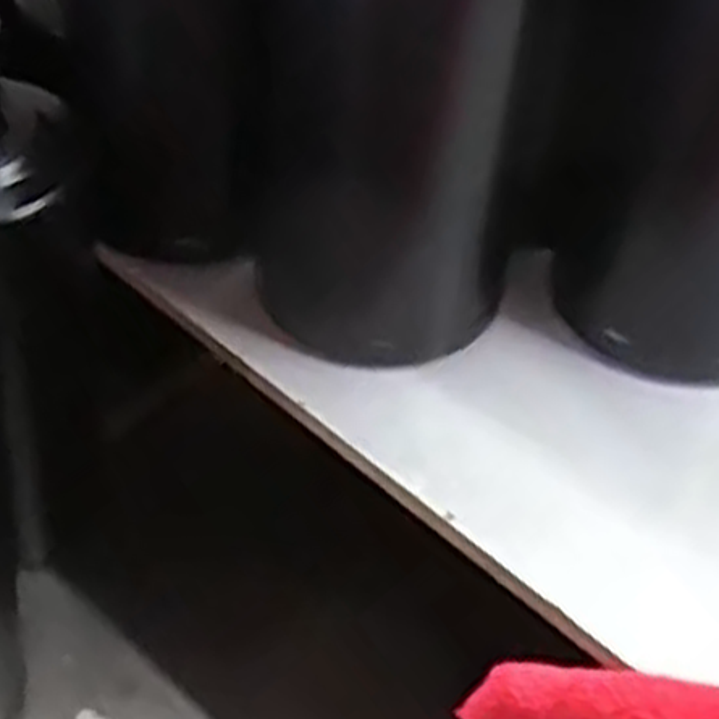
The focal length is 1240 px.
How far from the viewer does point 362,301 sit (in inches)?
15.48

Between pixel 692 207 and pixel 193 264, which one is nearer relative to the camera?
pixel 692 207

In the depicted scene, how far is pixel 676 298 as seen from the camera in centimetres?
39.5

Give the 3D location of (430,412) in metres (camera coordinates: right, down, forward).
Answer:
(0.021, 0.016, 0.379)

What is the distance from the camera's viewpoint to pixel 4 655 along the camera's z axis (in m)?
0.393

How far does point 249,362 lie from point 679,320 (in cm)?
13.4

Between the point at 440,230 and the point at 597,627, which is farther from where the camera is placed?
the point at 440,230

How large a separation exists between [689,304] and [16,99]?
0.221 metres

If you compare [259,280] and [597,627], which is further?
[259,280]

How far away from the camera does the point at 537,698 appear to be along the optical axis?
324mm

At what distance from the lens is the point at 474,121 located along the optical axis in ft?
1.148

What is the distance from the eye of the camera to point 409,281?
384 millimetres

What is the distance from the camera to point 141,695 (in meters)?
0.427

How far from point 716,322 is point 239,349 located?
147 millimetres

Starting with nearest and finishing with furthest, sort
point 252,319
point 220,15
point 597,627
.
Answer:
point 597,627 < point 220,15 < point 252,319

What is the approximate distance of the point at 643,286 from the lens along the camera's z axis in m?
0.396

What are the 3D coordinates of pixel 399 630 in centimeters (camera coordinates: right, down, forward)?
(1.4, 9.5, 45.1)

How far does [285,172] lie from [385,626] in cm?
17.1

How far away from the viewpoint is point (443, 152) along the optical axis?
360 mm

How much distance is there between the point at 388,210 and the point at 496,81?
5.7 centimetres

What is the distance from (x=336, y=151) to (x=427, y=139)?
0.103ft

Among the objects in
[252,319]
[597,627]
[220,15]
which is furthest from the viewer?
[252,319]

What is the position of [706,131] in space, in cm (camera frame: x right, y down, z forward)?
(9.9, -6.6, 36.4)
